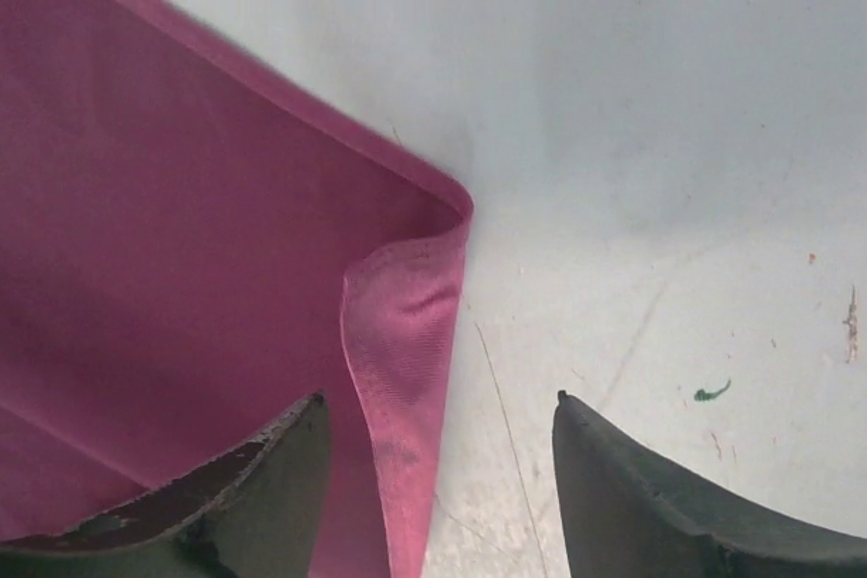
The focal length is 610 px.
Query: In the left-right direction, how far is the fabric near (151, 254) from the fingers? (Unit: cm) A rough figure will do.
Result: 11 centimeters to the left
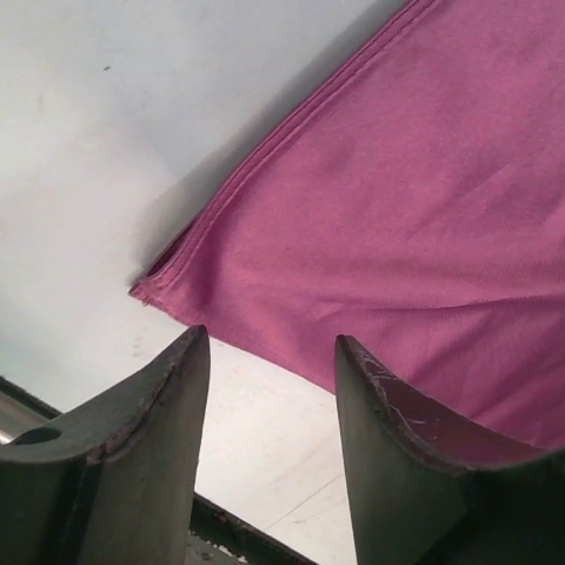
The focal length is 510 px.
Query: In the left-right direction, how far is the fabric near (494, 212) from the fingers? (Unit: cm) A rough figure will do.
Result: 9 centimeters to the right
